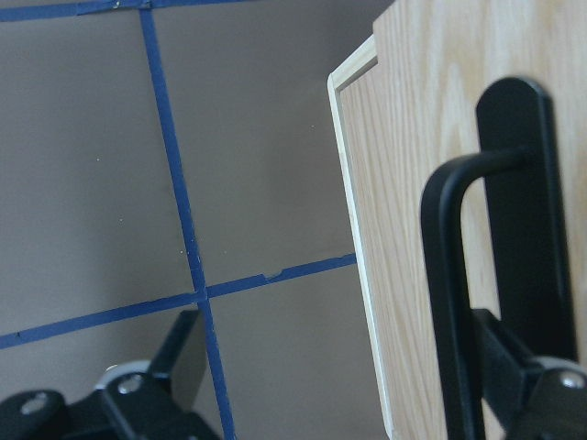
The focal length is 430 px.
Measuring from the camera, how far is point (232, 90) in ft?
1.161

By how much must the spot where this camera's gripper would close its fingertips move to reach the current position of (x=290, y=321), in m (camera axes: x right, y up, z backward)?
(-0.021, -0.051, -0.215)

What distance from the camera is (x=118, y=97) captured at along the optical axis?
1.095 ft

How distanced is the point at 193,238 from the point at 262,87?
0.139 meters

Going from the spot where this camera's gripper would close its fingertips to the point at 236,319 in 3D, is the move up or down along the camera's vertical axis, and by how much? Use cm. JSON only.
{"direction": "down", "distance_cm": 4.7}

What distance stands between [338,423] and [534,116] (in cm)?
32.7

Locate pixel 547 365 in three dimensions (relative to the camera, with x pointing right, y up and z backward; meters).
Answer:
(0.064, -0.038, -0.110)

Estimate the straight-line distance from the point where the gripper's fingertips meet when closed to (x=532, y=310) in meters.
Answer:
0.079

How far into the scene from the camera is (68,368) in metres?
0.334

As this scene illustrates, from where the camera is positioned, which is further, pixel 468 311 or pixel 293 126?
pixel 293 126

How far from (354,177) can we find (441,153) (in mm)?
131

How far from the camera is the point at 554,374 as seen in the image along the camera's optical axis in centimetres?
10.3

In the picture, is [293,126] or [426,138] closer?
[426,138]

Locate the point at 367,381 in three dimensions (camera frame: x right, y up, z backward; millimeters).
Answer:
(61, -150, -393)

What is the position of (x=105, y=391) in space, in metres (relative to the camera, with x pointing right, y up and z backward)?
(-0.045, -0.040, -0.098)

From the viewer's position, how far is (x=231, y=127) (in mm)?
355

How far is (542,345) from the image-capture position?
164mm

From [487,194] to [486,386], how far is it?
86 mm

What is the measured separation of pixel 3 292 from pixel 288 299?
220 millimetres

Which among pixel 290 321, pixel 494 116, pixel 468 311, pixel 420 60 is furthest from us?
pixel 290 321

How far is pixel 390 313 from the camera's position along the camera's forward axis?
34.1 cm

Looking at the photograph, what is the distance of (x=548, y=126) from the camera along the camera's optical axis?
152 millimetres

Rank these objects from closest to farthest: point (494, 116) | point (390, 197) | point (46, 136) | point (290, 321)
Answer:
point (494, 116) → point (390, 197) → point (46, 136) → point (290, 321)

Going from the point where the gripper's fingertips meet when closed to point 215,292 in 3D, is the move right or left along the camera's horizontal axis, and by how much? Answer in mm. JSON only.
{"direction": "left", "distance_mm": 83}

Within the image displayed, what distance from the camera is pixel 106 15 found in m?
0.329

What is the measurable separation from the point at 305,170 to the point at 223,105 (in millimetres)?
87

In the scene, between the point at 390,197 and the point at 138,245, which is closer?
the point at 390,197
